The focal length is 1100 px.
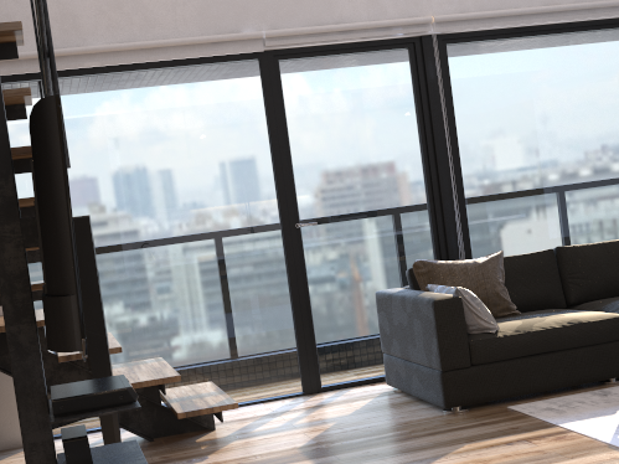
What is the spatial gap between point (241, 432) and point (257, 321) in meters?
0.96

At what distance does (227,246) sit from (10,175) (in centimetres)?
288

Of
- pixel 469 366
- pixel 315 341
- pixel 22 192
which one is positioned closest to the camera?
pixel 469 366

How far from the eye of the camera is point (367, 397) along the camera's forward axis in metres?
6.19

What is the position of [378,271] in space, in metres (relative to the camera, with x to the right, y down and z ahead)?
(0.42, 0.24, 6.68)

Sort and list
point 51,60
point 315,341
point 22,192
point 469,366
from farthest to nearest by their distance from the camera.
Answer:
point 315,341 → point 22,192 → point 469,366 → point 51,60

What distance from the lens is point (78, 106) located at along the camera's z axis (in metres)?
6.26

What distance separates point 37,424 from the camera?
3.64 meters

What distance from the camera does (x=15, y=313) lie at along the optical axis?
3624 millimetres

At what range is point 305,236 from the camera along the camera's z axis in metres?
6.58

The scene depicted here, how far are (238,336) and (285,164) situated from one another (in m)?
1.05

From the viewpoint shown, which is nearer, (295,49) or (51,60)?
(51,60)

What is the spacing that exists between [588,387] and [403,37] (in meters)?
2.41

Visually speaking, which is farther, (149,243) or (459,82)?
(459,82)

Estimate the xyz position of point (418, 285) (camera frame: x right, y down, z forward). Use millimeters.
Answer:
(612, 303, 6146)

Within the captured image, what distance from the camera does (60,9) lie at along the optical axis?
20.3ft

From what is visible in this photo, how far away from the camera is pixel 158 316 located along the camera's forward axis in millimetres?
6348

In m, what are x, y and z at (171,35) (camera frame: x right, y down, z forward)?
(-0.78, -1.11, 6.32)

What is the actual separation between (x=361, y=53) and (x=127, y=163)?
61.2 inches

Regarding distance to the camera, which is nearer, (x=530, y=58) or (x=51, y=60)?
(x=51, y=60)

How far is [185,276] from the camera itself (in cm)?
639

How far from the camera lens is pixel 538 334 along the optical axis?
5.51m

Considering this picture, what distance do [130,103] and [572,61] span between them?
2.79 m
